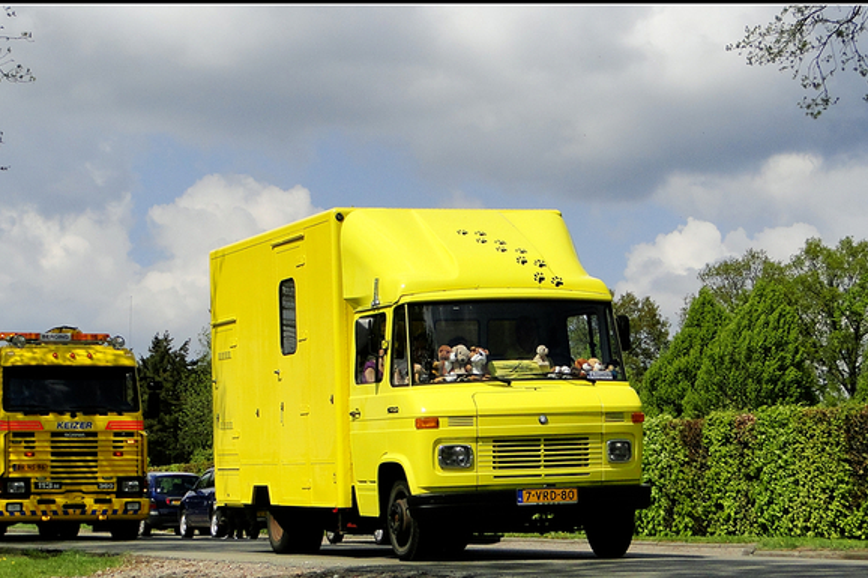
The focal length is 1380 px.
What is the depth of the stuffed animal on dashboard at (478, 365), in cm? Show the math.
Endpoints: (478, 346), (479, 379)
True size ≈ 35.6 cm
Apparent size = sqrt((479 - 478)^2 + (379 - 346)^2) = 33 px
Depth = focal length * true size / apparent size = 1380 * 35.6 / 33 = 1488.7 cm
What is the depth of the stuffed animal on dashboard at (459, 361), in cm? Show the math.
Endpoints: (460, 343), (458, 378)
True size ≈ 38.2 cm
Apparent size = sqrt((460 - 458)^2 + (378 - 343)^2) = 35 px
Depth = focal length * true size / apparent size = 1380 * 38.2 / 35 = 1506.2 cm
